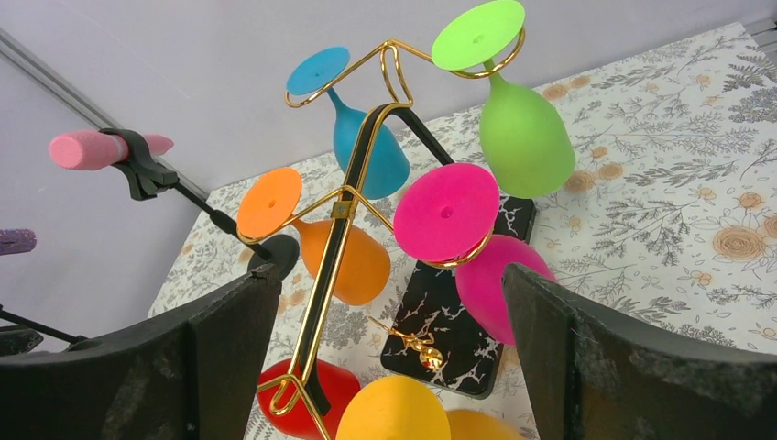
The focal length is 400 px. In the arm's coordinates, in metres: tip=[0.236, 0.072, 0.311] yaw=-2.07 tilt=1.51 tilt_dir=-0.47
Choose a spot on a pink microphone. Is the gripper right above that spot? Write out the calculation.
Pink microphone: pixel (82, 150)
Going straight down, the gripper lands at: (541, 419)
Gap right in the picture ≈ -0.362 m
Gap up in the picture ≈ 0.232 m
Picture right, in the arm's axes = (cos(yaw), sin(yaw)) = (cos(-2.07), sin(-2.07)) = (-0.479, -0.878)
Picture up, in the arm's axes = (-sin(yaw), cos(yaw)) = (0.878, -0.479)
Move = gap right × picture right + gap up × picture up = -0.362 × (-0.479, -0.878) + 0.232 × (0.878, -0.479) = (0.377, 0.207) m
Target = tip + move = (0.236, 0.072) + (0.377, 0.207) = (0.613, 0.279) m
Length of the move = √(0.377² + 0.207²) = 0.430 m
Lined up (within 0.02 m)? 0.430 ≥ 0.02, so no
